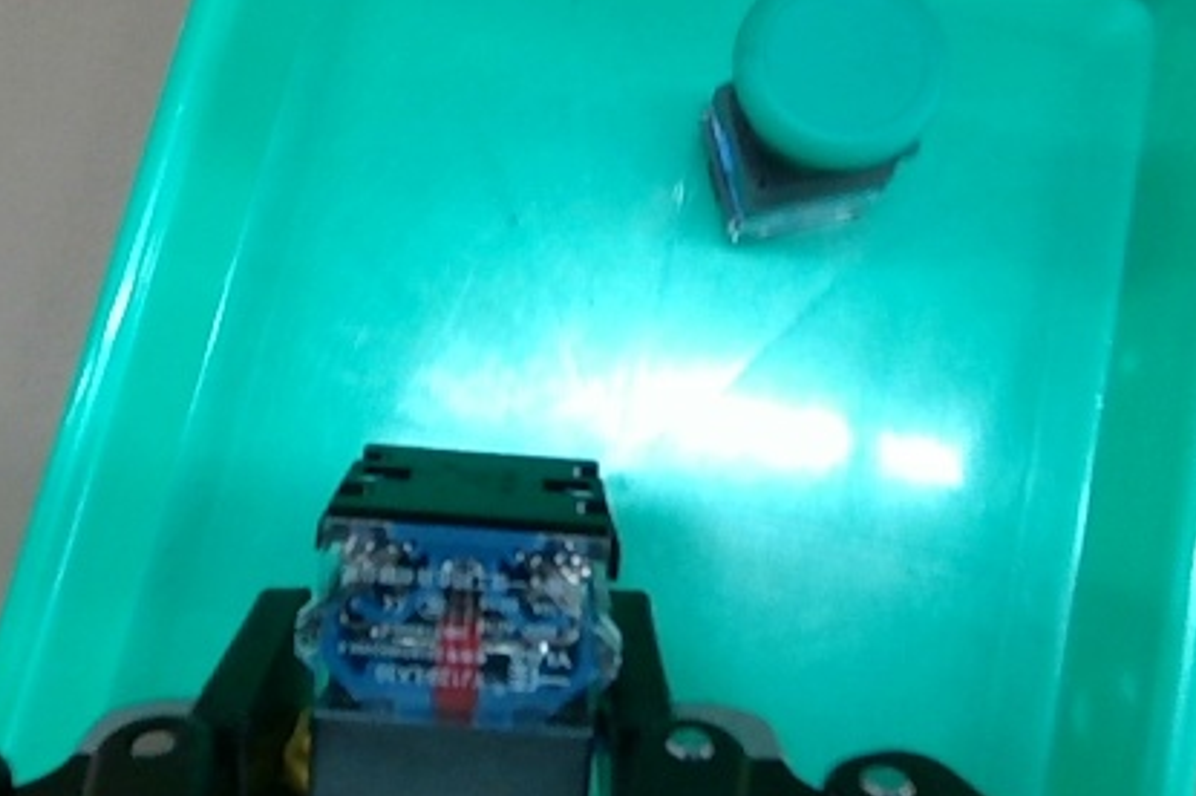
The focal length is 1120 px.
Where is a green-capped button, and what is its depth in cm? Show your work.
Location: (842, 53)
Endpoints: (733, 67), (940, 67)
Span in the image = 940 - 733 = 207 px
Real span ≈ 3.7 cm
Depth = focal length · real span / span in the image = 1120 · 3.7 / 207 = 20.0 cm
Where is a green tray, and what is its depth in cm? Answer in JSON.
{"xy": [917, 448], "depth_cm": 26.1}
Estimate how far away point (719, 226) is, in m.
0.276
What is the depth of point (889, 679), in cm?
25.1
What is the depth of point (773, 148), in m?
0.210
